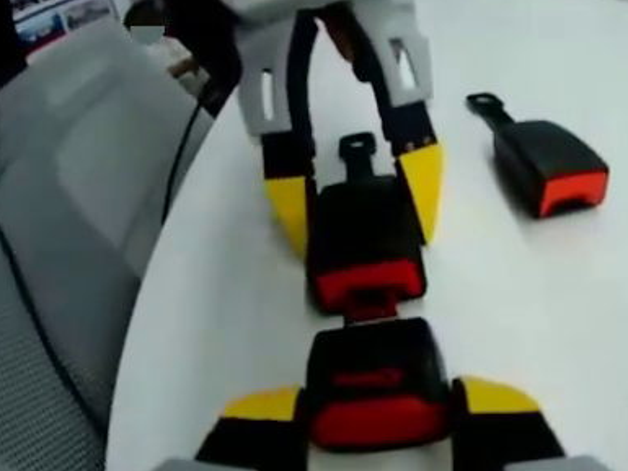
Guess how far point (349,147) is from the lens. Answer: ~238 millimetres
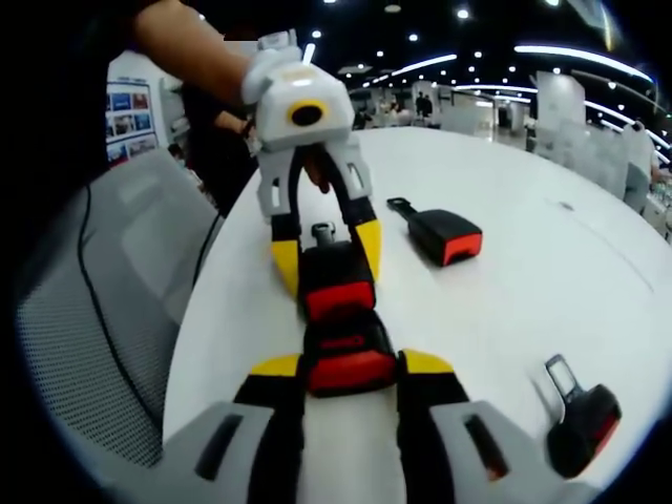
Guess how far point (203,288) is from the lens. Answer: ~205 millimetres
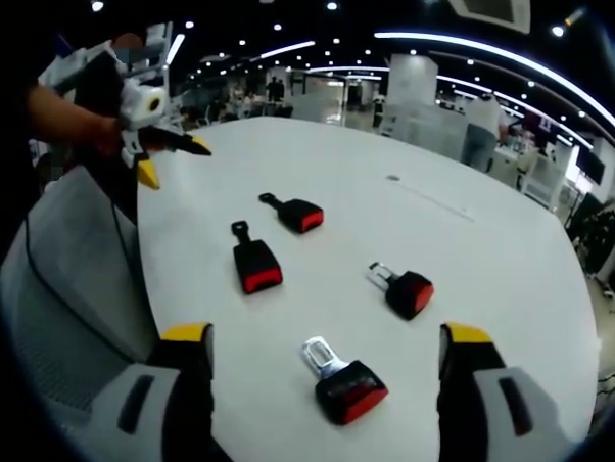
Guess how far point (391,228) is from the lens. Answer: ~357 millimetres
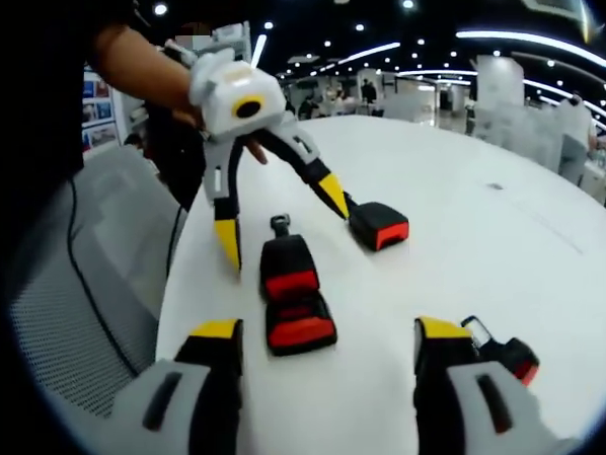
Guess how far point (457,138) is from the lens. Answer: ~742 millimetres
